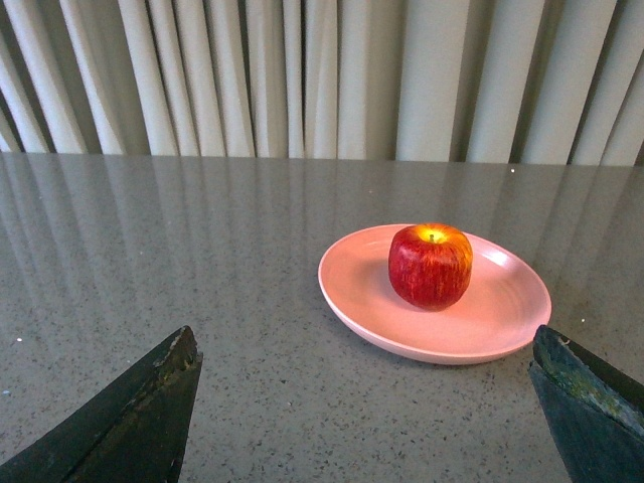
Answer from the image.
Would a gripper entering from the left border of the photo reach the apple sooner than one entering from the right border?
Options: no | yes
=> no
Dragging the plate at x=495, y=319 to the left in the image: toward the centre or away from the centre?
Options: away from the centre | toward the centre
=> toward the centre
When the plate at x=495, y=319 is dragged toward the photo's centre, which side of it trails, right or left?
Options: right | left
=> right
To find the apple in a copy of this photo flipped top-to-bottom, should you look on the left or right?
Options: right | left
=> right
